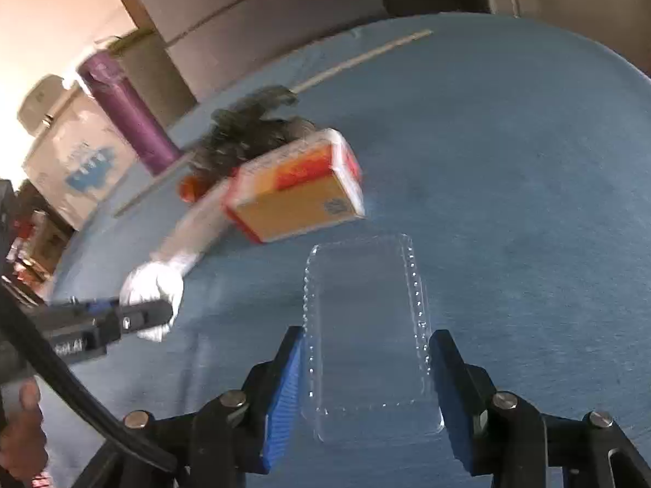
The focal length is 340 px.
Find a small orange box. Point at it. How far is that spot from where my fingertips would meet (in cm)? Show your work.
Where the fingertips would meet: pixel (366, 337), depth ≈ 12.9 cm
Small orange box: pixel (303, 185), depth ≈ 20.9 cm
Forward = object depth - fingertip depth = 20.9 - 12.9 = 8.0 cm
Right of the fingertips ≈ -3.9 cm
Down from the fingertips ≈ -7.4 cm
Distance = sqrt(forward^2 + right^2 + down^2) = sqrt(8.0^2 + (-3.9)^2 + (-7.4)^2) = 11.6 cm
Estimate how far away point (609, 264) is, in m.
0.14
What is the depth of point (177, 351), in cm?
20.6
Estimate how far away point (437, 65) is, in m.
0.35
